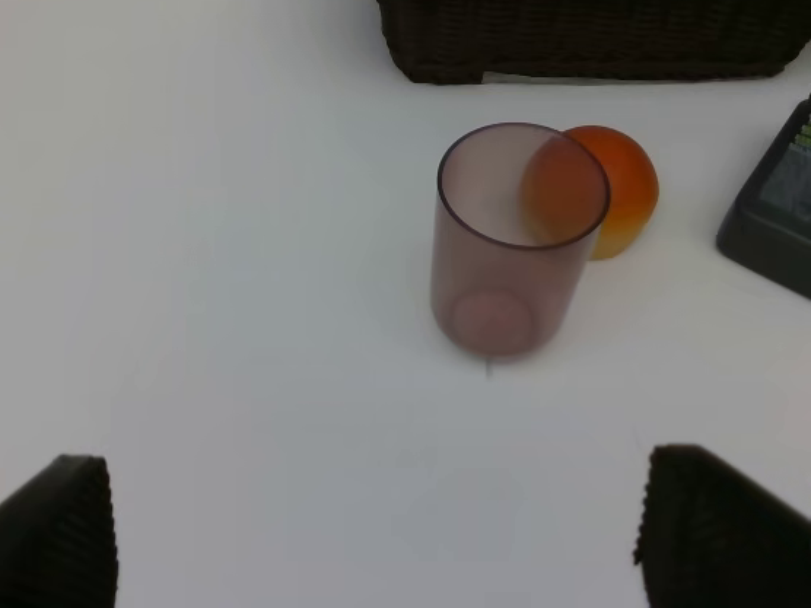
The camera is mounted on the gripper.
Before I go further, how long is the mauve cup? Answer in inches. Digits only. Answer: 4.2
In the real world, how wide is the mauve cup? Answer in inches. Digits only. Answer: 2.5
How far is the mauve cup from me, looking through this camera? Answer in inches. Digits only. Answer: 16.0
